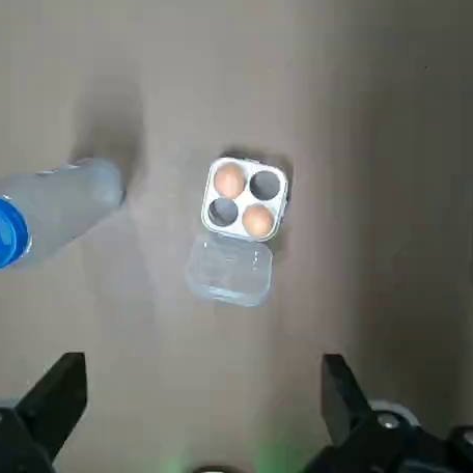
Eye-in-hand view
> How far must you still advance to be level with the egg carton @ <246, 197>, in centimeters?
38.1cm
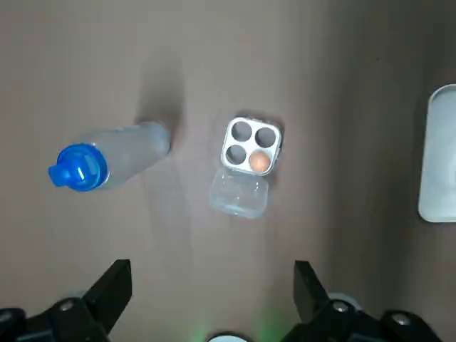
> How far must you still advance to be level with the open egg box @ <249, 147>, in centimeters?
39.0cm
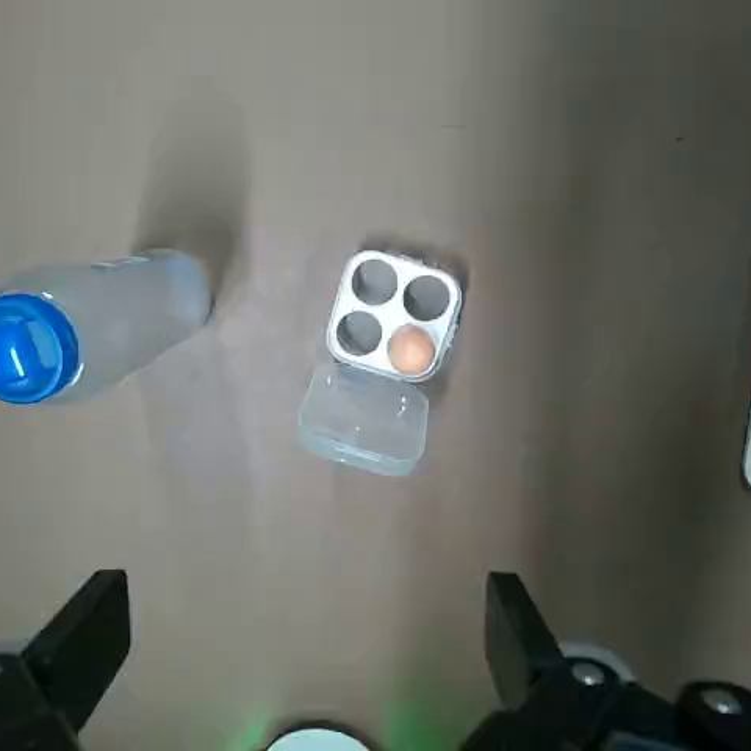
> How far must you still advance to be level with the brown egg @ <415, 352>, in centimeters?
36.6cm
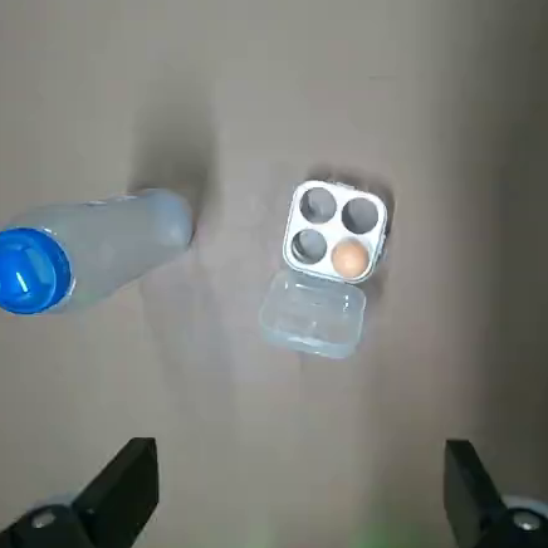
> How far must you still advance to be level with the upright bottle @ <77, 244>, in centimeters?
22.1cm
